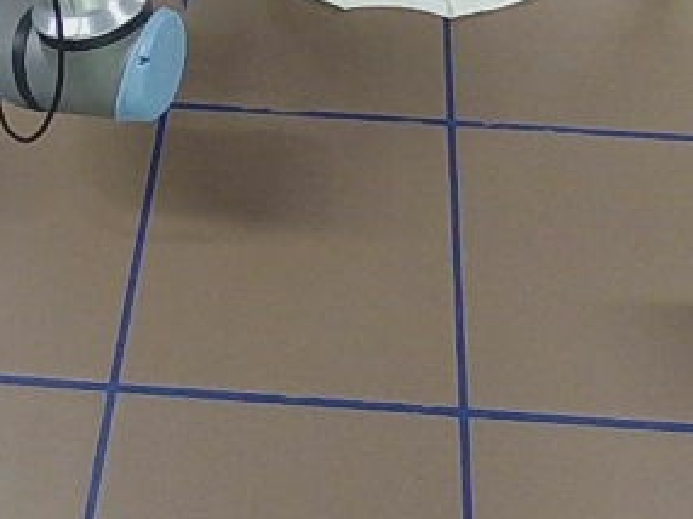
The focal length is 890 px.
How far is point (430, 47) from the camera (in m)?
1.32
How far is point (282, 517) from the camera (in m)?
0.94
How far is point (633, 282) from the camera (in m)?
1.10
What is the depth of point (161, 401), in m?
1.01
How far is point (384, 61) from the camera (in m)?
1.30
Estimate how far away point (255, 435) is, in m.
0.99
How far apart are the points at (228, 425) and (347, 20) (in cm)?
62.6
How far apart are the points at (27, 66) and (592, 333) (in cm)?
71.3
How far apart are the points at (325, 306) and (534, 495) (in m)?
0.31
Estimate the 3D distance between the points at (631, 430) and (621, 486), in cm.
6.5
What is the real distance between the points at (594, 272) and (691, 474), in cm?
24.9
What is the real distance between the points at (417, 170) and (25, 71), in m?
0.54
